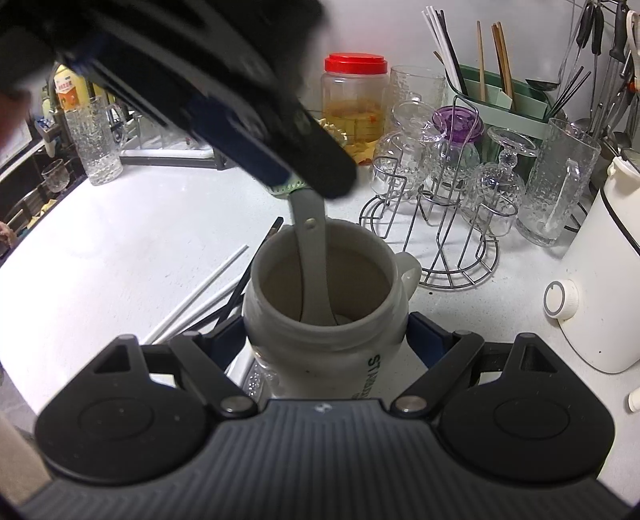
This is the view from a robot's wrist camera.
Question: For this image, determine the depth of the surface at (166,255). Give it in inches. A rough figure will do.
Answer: approximately 12 inches

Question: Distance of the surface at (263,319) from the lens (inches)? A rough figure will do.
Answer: approximately 4 inches

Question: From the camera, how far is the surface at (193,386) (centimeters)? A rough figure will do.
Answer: approximately 6 centimeters

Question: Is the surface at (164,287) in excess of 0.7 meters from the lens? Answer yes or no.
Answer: no

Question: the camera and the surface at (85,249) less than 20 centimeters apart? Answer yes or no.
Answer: no

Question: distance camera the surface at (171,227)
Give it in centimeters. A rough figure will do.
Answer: approximately 34 centimeters

